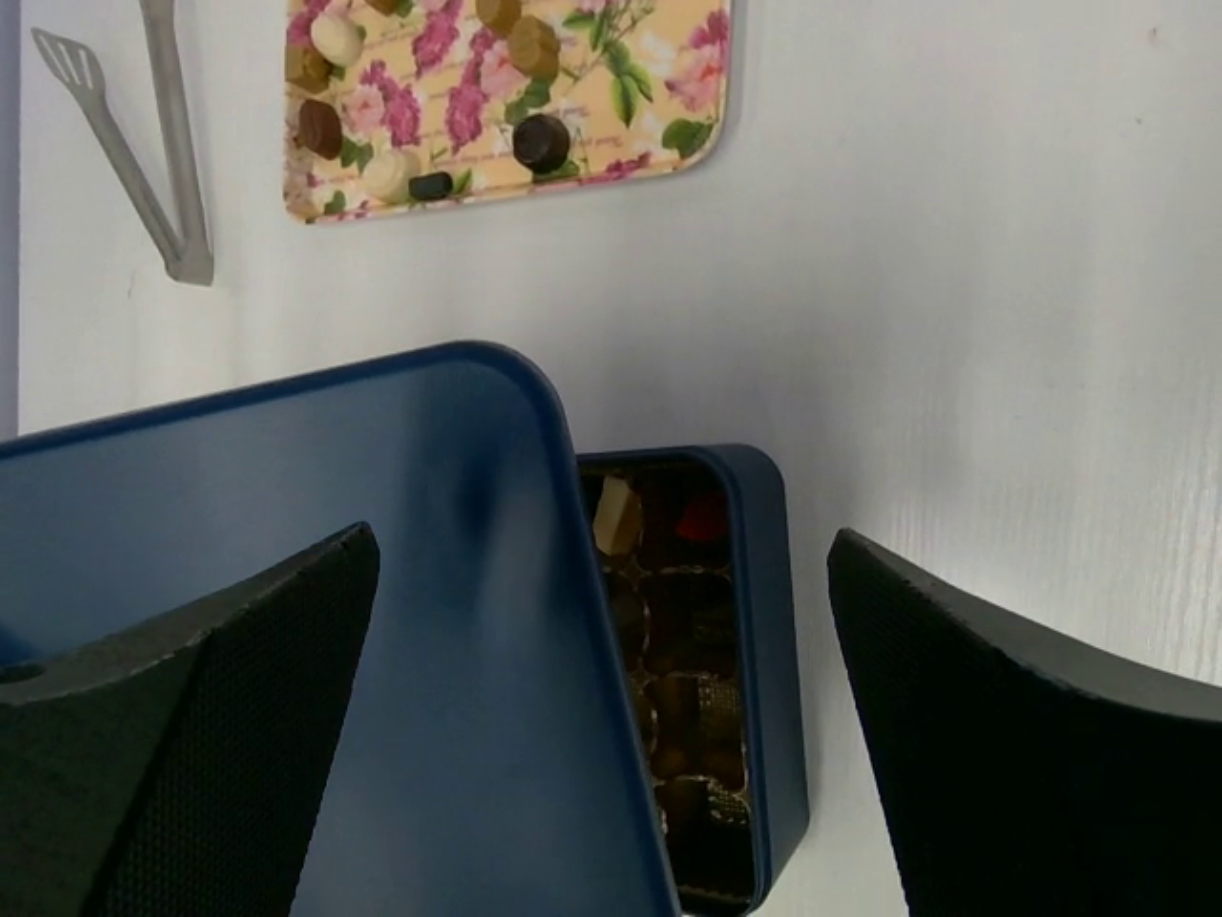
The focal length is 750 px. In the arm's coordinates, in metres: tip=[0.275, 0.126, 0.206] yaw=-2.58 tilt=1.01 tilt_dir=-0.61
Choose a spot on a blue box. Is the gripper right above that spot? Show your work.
Blue box: pixel (489, 791)
Where the gripper would land: (845, 510)
Error right in the image ≈ -0.039 m
Error up in the image ≈ -0.063 m
Image right, in the arm's axes = (cos(yaw), sin(yaw)) = (cos(-2.58), sin(-2.58)) = (-0.846, -0.533)
Image up, in the arm's axes = (-sin(yaw), cos(yaw)) = (0.533, -0.846)
Move = error right × image right + error up × image up = -0.039 × (-0.846, -0.533) + (-0.063) × (0.533, -0.846) = (-0.001, 0.074) m
Target = tip + move = (0.275, 0.126) + (-0.001, 0.074) = (0.274, 0.200) m
Length of the move = √((-0.001)² + 0.074²) = 0.074 m
Lined up (within 0.02 m)? 0.074 ≥ 0.02, so no
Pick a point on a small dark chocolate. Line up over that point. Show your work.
Small dark chocolate: pixel (434, 186)
Where the gripper would land: (845, 510)
Error right in the image ≈ -0.213 m
Error up in the image ≈ 0.168 m
Image right, in the arm's axes = (cos(yaw), sin(yaw)) = (cos(-2.58), sin(-2.58)) = (-0.846, -0.533)
Image up, in the arm's axes = (-sin(yaw), cos(yaw)) = (0.533, -0.846)
Move = error right × image right + error up × image up = -0.213 × (-0.846, -0.533) + 0.168 × (0.533, -0.846) = (0.270, -0.029) m
Target = tip + move = (0.275, 0.126) + (0.270, -0.029) = (0.545, 0.097) m
Length of the move = √(0.270² + (-0.029)²) = 0.272 m
Lined up before moving (within 0.02 m)? 0.272 ≥ 0.02, so no
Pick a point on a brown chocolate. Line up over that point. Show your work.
Brown chocolate: pixel (319, 128)
Where the gripper would land: (845, 510)
Error right in the image ≈ -0.302 m
Error up in the image ≈ 0.219 m
Image right, in the arm's axes = (cos(yaw), sin(yaw)) = (cos(-2.58), sin(-2.58)) = (-0.846, -0.533)
Image up, in the arm's axes = (-sin(yaw), cos(yaw)) = (0.533, -0.846)
Move = error right × image right + error up × image up = -0.302 × (-0.846, -0.533) + 0.219 × (0.533, -0.846) = (0.372, -0.024) m
Target = tip + move = (0.275, 0.126) + (0.372, -0.024) = (0.647, 0.102) m
Length of the move = √(0.372² + (-0.024)²) = 0.373 m
Lined up before moving (within 0.02 m)? 0.373 ≥ 0.02, so no
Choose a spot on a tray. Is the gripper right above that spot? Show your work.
Tray: pixel (434, 90)
Where the gripper would land: (845, 510)
Error right in the image ≈ -0.219 m
Error up in the image ≈ 0.225 m
Image right, in the arm's axes = (cos(yaw), sin(yaw)) = (cos(-2.58), sin(-2.58)) = (-0.846, -0.533)
Image up, in the arm's axes = (-sin(yaw), cos(yaw)) = (0.533, -0.846)
Move = error right × image right + error up × image up = -0.219 × (-0.846, -0.533) + 0.225 × (0.533, -0.846) = (0.305, -0.074) m
Target = tip + move = (0.275, 0.126) + (0.305, -0.074) = (0.580, 0.052) m
Length of the move = √(0.305² + (-0.074)²) = 0.314 m
Lined up (within 0.02 m)? 0.314 ≥ 0.02, so no
